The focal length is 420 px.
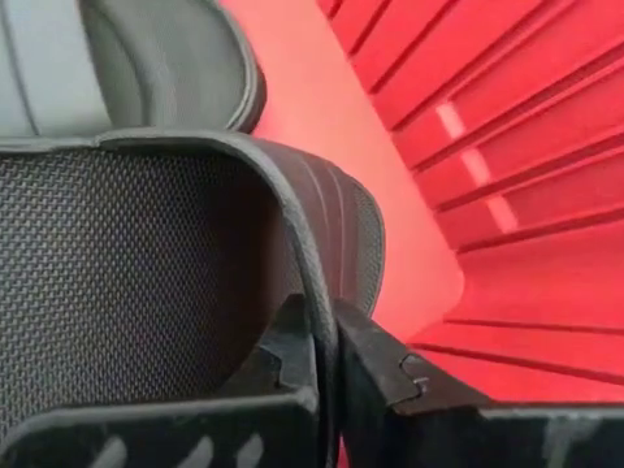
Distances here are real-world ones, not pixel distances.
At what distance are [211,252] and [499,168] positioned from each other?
0.185m

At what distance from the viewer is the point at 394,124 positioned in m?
0.302

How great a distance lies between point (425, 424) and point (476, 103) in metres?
0.230

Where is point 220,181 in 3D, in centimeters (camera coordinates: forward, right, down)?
(13.7, -3.0, -1.7)

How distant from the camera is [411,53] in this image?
0.267 metres

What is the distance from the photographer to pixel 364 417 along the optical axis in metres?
0.072

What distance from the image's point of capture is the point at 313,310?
0.085 m

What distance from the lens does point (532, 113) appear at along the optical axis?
0.719ft

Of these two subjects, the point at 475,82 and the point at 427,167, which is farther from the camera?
the point at 427,167

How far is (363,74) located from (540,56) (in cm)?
12.8

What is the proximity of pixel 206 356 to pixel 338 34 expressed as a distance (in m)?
0.260

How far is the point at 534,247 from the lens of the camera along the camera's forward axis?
0.254 m

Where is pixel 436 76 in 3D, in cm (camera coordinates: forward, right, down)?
(25.7, 7.4, -9.4)

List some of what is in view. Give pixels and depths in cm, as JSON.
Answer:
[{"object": "slide", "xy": [311, 280], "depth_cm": 8.5}]

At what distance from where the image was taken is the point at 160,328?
131 millimetres

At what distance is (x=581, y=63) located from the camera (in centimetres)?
19.1

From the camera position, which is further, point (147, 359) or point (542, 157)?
point (542, 157)

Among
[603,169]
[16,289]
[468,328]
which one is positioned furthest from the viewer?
[468,328]
